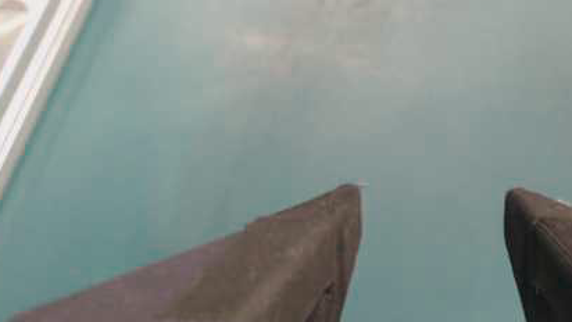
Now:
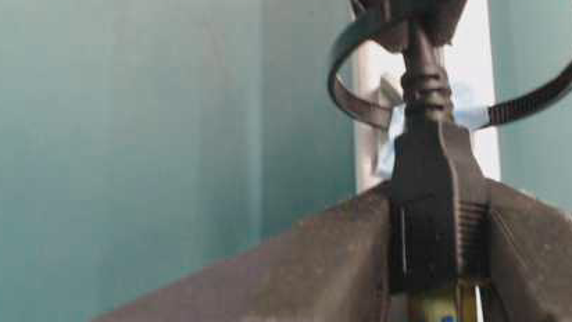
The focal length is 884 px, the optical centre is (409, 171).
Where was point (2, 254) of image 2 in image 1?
[496, 272]
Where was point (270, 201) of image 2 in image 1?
out of view
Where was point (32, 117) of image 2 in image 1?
[523, 185]
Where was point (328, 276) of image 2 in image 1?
on the gripper
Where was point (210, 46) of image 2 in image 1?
out of view
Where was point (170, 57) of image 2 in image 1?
out of view
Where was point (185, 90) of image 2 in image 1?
out of view
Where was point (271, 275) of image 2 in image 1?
on the gripper
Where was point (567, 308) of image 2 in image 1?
on the gripper
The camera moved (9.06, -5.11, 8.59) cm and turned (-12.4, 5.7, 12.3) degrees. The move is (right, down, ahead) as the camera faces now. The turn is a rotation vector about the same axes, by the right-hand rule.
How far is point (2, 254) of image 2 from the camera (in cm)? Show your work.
Match in image 1: (496, 272)
Lens distortion: small
With the camera's turn undone = (496, 272) rotated by (12.4, -5.7, -12.3) degrees = (407, 70)
Shift in x = 407 - 2 = 405 px
Pixels from centre = 407 - 409 = -2 px
Depth = (focal length * move right - pixels from centre * move ahead) / shift = (884 * 9.06 - (-2) * 8.59) / 405 = (8009.04 - (-17.18)) / 405 = 8026.22 / 405 = 19.8 cm
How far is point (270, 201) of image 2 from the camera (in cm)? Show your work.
Match in image 1: out of view, so can't triangulate
Depth ≈ 20.5 cm
